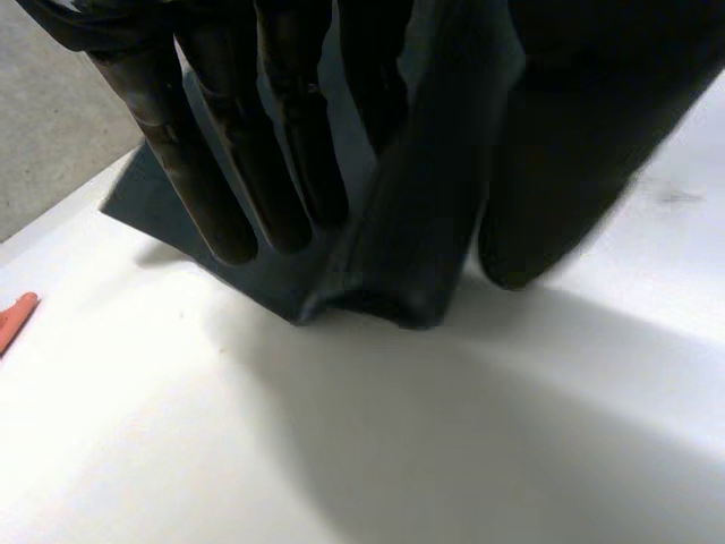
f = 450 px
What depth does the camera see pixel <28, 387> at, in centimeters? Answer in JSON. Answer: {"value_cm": 23.3}
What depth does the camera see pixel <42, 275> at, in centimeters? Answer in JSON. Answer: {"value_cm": 35.5}
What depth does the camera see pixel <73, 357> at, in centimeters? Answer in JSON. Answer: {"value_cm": 23.8}
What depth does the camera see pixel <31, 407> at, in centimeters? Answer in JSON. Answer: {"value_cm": 21.8}
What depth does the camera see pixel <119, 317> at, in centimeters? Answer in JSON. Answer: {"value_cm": 24.9}
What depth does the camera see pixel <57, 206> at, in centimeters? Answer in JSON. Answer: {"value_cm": 58.0}
